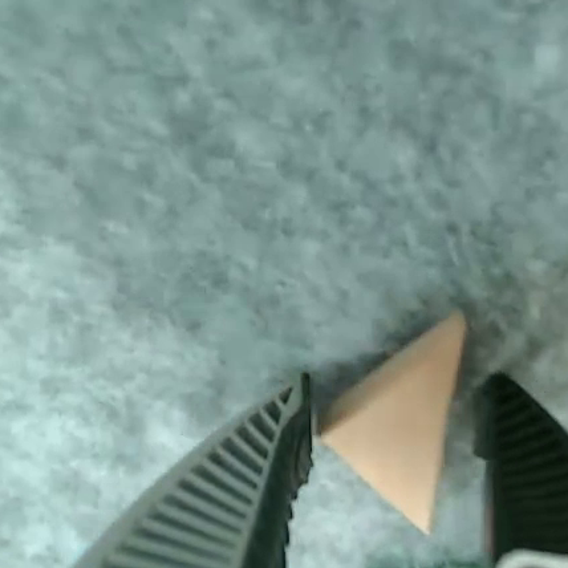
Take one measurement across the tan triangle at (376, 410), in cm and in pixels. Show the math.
True size ≈ 2.1 cm
Opposite edges: (333, 403), (447, 423)
Size in pixels = √((447 - 333)² + (423 - 403)²) = 116 px
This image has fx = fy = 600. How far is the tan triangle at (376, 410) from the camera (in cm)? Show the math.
Depth = focal length · true size / size in pixels = 600 · 2.1 / 116 = 10.9 cm
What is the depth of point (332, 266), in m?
0.10
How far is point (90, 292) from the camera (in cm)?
10.1
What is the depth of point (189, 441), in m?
0.12
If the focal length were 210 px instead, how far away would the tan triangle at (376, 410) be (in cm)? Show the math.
Depth = focal length · true size / size in pixels = 210 · 2.1 / 116 = 3.8 cm
